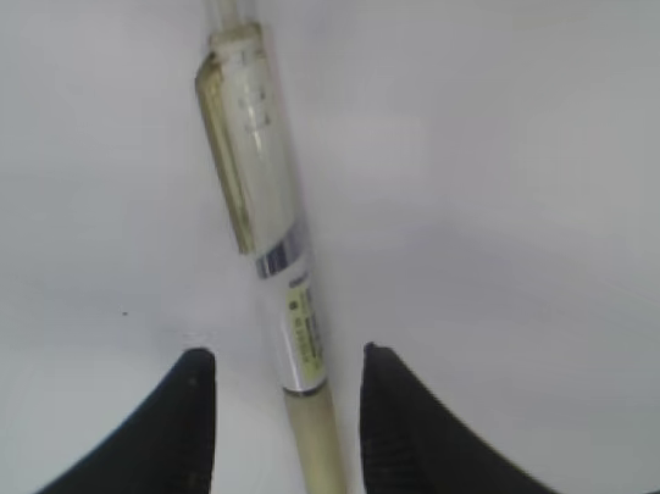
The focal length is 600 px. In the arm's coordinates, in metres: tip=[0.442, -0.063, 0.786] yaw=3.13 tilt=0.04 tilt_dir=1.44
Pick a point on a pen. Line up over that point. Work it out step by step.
Pen: at (272, 292)
Where the gripper would land: (289, 340)
Error right in the image ≈ -0.004 m
Error up in the image ≈ 0.012 m
Image right, in the arm's axes = (cos(yaw), sin(yaw)) = (cos(3.13), sin(3.13)) = (-1.000, 0.012)
Image up, in the arm's axes = (-sin(yaw), cos(yaw)) = (-0.012, -1.000)
Move = error right × image right + error up × image up = -0.004 × (-1.000, 0.012) + 0.012 × (-0.012, -1.000) = (0.004, -0.012) m
Target = tip + move = (0.442, -0.063) + (0.004, -0.012) = (0.446, -0.075) m
Length of the move = √(0.004² + (-0.012)²) = 0.013 m
Lined up before moving (within 0.02 m)? 0.013 < 0.02, so yes
